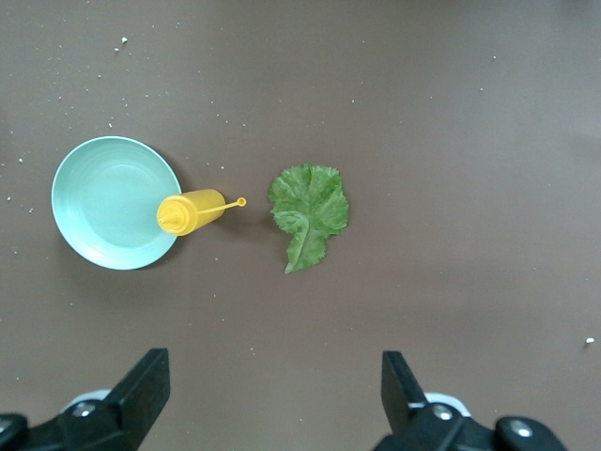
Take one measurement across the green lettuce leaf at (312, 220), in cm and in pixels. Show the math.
Real size ≈ 14.4 cm
Opposite edges: (300, 165), (321, 258)
Size in pixels = √((321 − 300)² + (258 − 165)²) = 95 px
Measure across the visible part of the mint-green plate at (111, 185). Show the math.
Real size ≈ 19.7 cm
Opposite edges: (107, 267), (122, 137)
Size in pixels = √((122 − 107)² + (267 − 137)²) = 131 px
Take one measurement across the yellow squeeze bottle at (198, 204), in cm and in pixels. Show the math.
Real size ≈ 4.3 cm
Opposite edges: (192, 191), (207, 222)
Size in pixels = √((207 − 192)² + (222 − 191)²) = 34 px
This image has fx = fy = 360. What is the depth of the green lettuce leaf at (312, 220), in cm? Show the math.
Depth = focal length × real size ÷ size in pixels = 360 × 14.4 ÷ 95 = 54.6 cm
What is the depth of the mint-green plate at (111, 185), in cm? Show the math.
Depth = focal length × real size ÷ size in pixels = 360 × 19.7 ÷ 131 = 54.1 cm
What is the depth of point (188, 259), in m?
0.573
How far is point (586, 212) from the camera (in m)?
0.548
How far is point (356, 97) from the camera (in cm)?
52.8
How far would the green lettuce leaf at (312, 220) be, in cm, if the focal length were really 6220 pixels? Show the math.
Depth = focal length × real size ÷ size in pixels = 6220 × 14.4 ÷ 95 = 942.8 cm
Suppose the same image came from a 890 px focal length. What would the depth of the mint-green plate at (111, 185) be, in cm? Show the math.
Depth = focal length × real size ÷ size in pixels = 890 × 19.7 ÷ 131 = 133.8 cm
